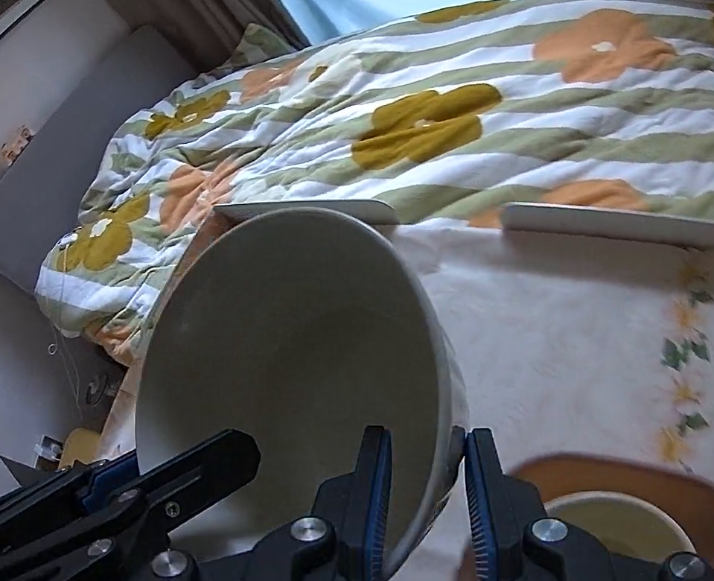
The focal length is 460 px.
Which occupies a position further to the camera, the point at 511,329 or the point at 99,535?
the point at 511,329

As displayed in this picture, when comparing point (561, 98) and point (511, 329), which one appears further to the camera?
point (561, 98)

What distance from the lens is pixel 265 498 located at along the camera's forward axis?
0.147m

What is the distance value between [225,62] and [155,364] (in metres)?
1.837

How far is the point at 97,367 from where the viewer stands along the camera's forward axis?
1.368m

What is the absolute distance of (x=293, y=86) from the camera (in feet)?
3.842

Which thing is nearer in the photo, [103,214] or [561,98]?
[561,98]

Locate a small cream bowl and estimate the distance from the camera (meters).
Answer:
[616, 534], 0.169 meters

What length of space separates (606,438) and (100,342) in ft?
3.583

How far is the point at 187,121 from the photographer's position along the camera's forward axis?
1.274 meters

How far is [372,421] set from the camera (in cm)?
14.1

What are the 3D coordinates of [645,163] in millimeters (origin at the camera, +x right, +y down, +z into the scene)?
(422, -201, 565)

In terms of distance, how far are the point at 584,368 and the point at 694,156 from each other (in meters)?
0.491

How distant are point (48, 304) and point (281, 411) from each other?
3.887 ft

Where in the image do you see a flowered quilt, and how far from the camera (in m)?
[496,118], 0.747 m

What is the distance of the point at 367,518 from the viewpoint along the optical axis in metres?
0.078

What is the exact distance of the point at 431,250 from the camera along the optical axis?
400 millimetres

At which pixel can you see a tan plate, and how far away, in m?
(706,489), 0.156 m

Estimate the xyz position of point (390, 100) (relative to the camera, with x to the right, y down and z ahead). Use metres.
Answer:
(0.062, -0.413, 0.929)

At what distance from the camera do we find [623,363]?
10.64 inches
